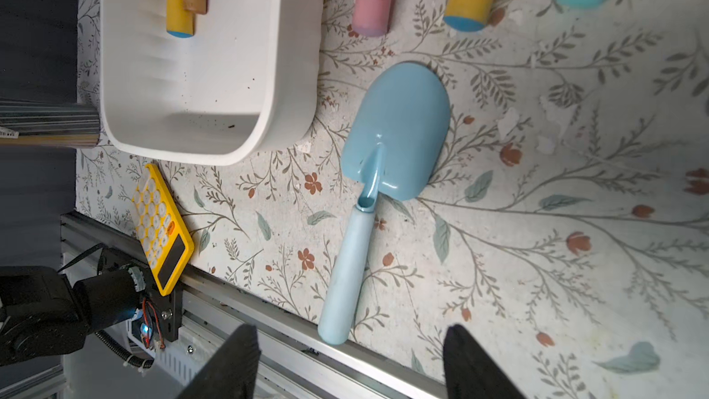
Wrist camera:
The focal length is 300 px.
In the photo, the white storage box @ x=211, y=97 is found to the left of the gripper.
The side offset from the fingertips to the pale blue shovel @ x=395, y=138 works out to 2.7cm to the right.
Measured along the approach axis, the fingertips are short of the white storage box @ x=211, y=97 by 26.0cm.
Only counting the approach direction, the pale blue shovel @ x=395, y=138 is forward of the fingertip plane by 13.0cm.
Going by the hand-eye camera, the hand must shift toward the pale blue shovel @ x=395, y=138 up.
